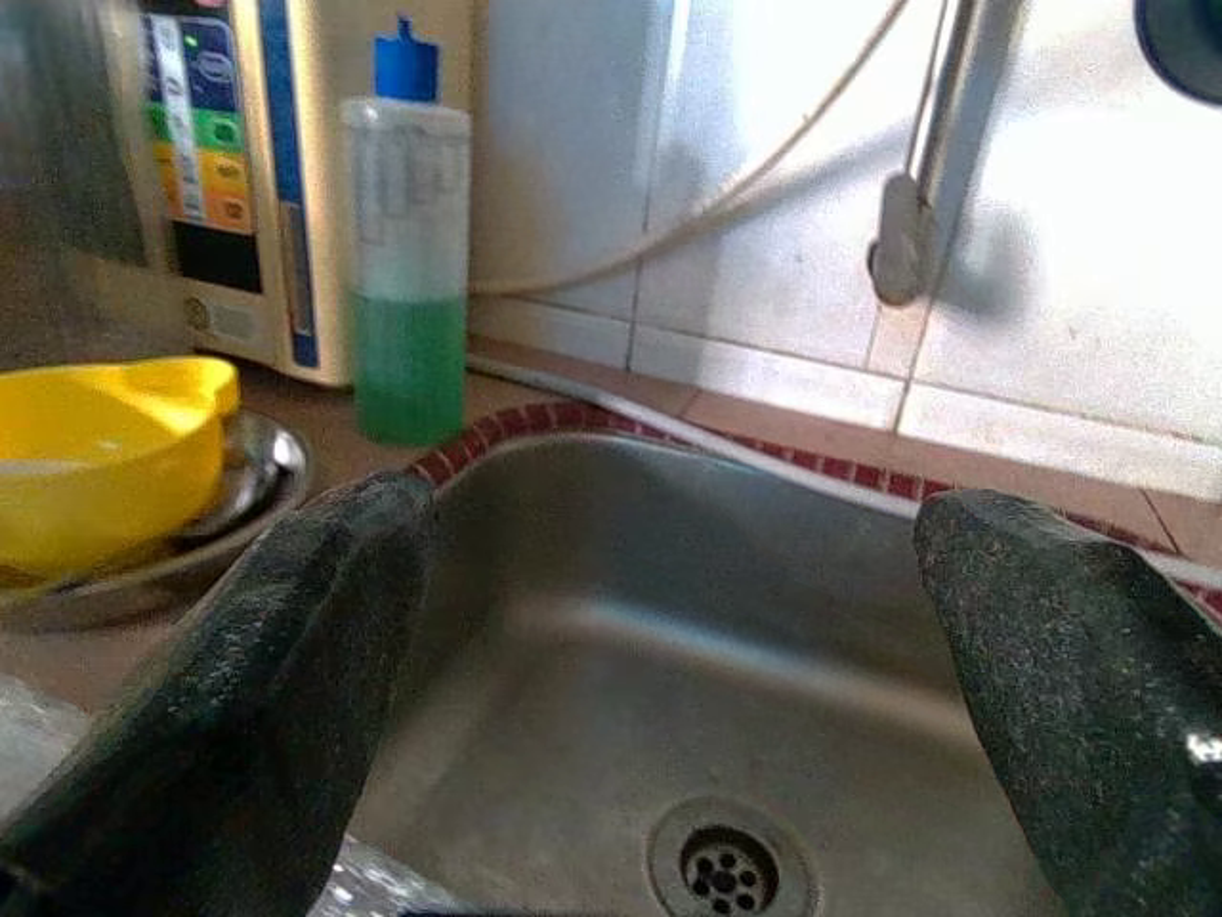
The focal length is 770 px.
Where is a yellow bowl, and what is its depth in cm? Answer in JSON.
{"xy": [149, 425], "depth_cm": 34.6}
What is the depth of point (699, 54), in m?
0.472
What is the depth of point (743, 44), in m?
0.461
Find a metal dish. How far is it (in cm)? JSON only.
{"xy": [172, 581], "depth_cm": 27.2}
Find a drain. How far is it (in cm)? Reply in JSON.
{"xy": [722, 860], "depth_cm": 40.6}
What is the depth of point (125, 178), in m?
0.395
